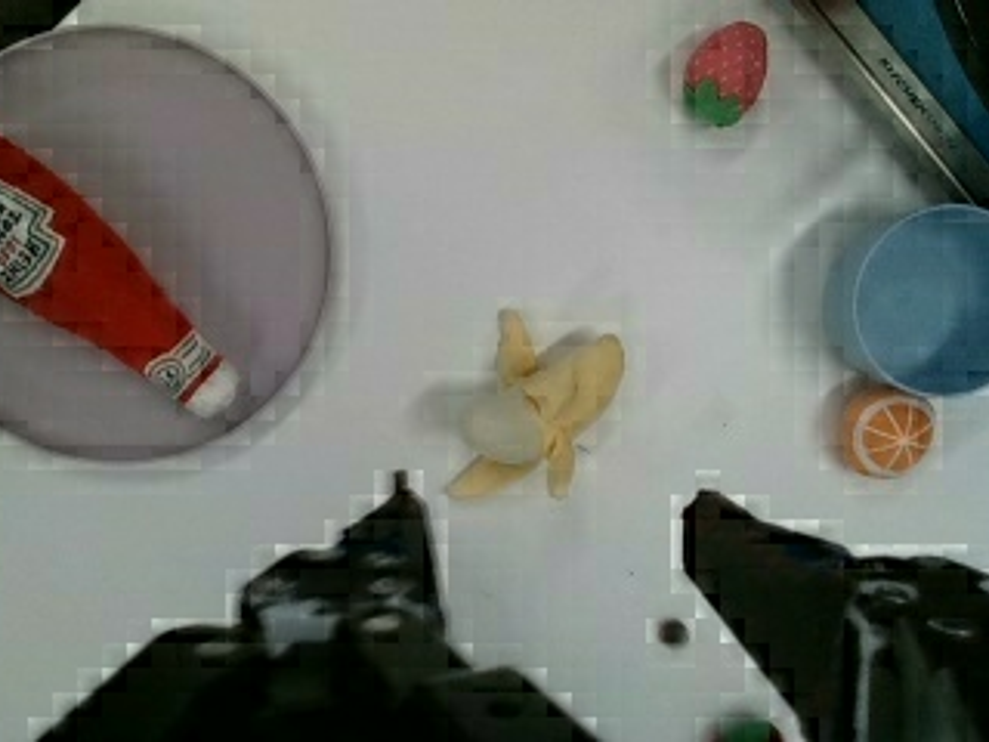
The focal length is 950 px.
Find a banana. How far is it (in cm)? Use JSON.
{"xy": [539, 415], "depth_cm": 55.1}
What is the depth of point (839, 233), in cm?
57.1
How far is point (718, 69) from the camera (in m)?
0.533
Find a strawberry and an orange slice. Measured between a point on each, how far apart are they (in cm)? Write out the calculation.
Strawberry: pixel (727, 72), depth ≈ 53.1 cm
Orange slice: pixel (888, 428), depth ≈ 55.6 cm
Difference across the image ≈ 22.4 cm
Depth difference = 55.6 - 53.1 = 2.5 cm
Distance = sqrt(difference across the image^2 + depth difference^2) = sqrt(22.4^2 + 2.5^2) = 22.5 cm
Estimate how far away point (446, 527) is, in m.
0.565
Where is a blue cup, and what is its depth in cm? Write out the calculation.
Pixel: (928, 304)
Opposite edges: (919, 211), (919, 394)
Size in pixels = 394 - 211 = 183 px
Real size ≈ 10.5 cm
Distance = focal length * real size / size in pixels = 950 * 10.5 / 183 = 54.5 cm
